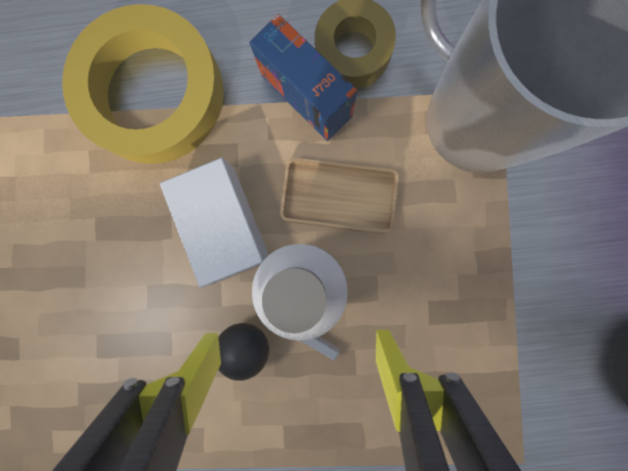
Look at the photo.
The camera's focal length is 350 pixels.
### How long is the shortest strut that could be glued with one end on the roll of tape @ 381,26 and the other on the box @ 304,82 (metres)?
0.008

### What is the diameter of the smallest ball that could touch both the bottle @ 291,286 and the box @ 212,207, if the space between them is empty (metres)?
0.005

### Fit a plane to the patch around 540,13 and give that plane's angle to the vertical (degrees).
3

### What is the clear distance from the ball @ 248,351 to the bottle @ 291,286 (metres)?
0.021

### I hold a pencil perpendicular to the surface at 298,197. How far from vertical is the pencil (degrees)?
0

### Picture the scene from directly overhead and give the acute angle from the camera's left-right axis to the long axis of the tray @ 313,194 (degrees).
7

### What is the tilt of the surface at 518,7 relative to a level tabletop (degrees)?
87

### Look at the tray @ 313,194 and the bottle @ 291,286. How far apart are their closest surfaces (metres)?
0.016

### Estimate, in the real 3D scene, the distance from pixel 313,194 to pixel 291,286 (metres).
0.124

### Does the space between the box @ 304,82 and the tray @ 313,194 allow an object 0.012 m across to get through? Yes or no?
yes

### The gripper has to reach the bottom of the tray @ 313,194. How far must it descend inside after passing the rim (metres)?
0.008

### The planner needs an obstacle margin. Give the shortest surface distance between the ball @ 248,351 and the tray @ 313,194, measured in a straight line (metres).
0.081

